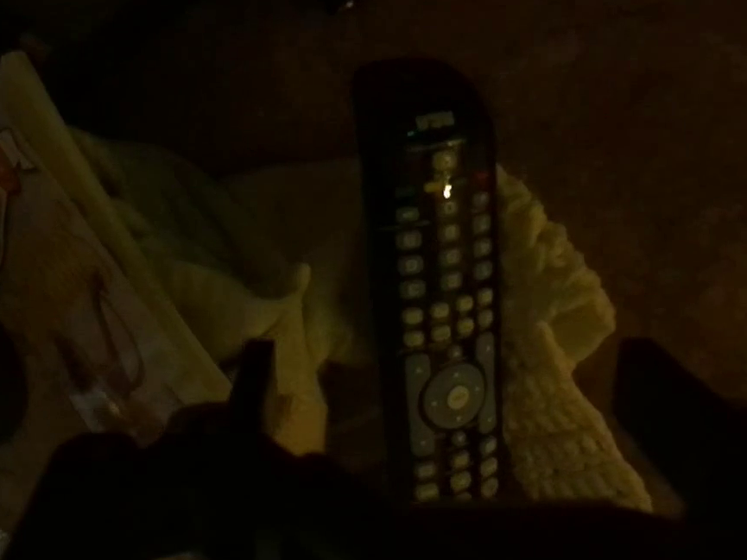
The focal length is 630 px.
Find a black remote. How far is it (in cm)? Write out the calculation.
Location: (447, 248)
Opposite edges: (368, 286), (501, 275)
Apparent size = √((501 − 368)² + (286 − 275)²) = 133 px
Real size ≈ 4.7 cm
Distance = focal length × real size / apparent size = 630 × 4.7 / 133 = 22.3 cm
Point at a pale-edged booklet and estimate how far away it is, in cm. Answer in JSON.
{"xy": [76, 300], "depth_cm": 24.4}
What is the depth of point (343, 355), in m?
0.23
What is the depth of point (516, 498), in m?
0.26
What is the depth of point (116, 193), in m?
0.26
